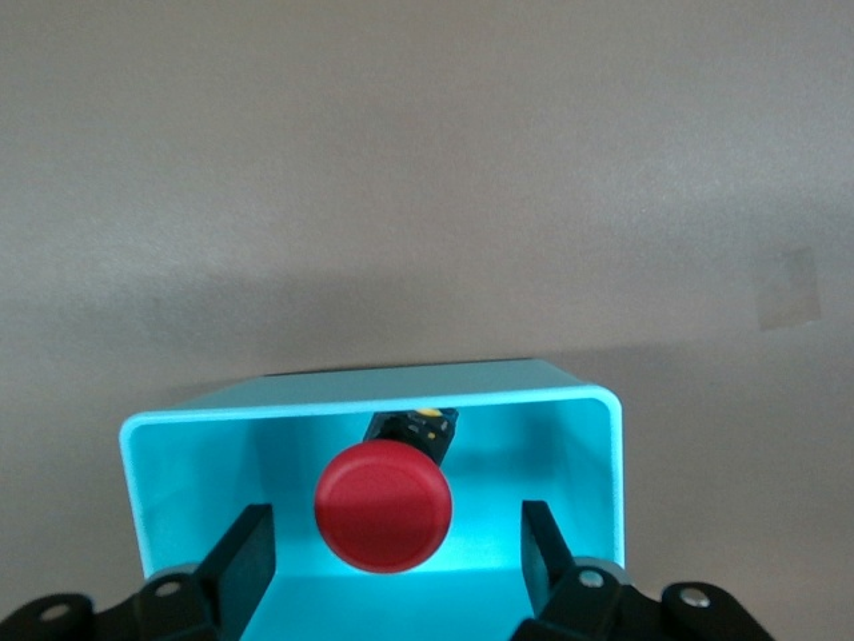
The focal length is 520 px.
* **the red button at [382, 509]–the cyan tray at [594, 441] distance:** 67 mm
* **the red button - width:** 38 mm
